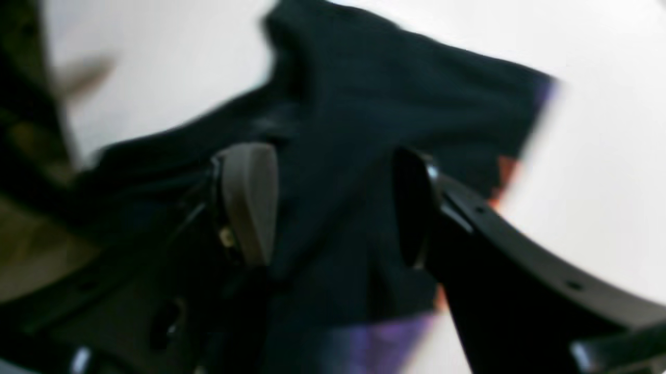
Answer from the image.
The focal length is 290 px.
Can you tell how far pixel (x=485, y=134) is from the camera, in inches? Estimated at 9.1 inches.
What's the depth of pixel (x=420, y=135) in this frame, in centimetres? Depth: 22.8 centimetres.
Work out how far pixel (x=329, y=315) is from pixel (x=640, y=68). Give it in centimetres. Somewhere around 34.4 centimetres.
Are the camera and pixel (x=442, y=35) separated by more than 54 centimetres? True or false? false
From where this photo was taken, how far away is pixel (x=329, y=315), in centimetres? About 18.5 centimetres from the camera.
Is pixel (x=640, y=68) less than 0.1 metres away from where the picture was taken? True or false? false
